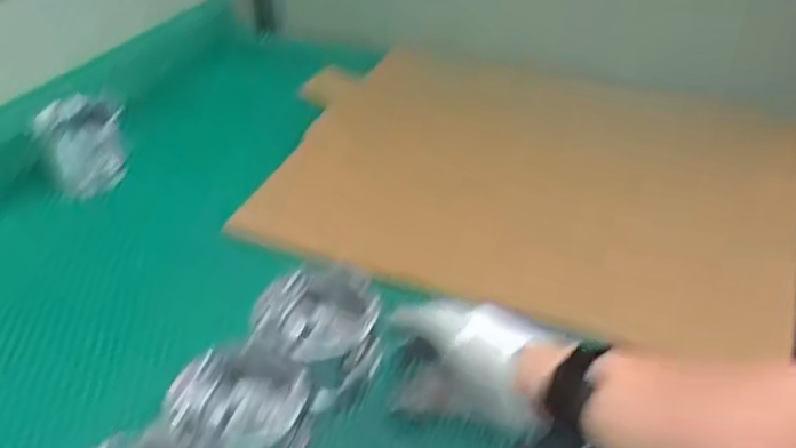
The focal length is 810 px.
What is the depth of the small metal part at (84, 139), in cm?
96.6
